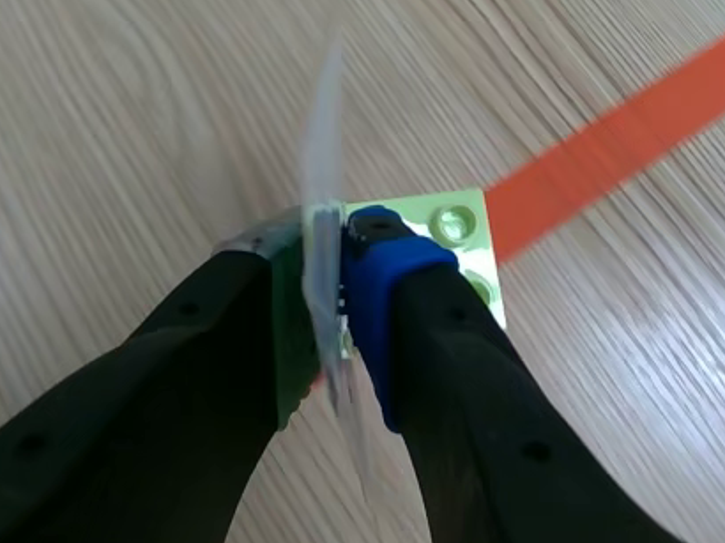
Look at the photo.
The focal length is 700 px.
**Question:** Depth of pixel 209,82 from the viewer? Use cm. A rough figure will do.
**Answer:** 21 centimetres

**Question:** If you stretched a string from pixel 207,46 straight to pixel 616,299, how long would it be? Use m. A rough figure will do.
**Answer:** 0.15 metres

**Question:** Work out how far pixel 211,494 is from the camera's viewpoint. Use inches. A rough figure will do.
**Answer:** 4 inches

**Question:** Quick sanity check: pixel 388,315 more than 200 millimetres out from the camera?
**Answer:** no

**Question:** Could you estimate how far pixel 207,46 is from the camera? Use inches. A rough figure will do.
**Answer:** 9 inches

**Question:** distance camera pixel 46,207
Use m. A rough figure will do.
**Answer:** 0.21 metres

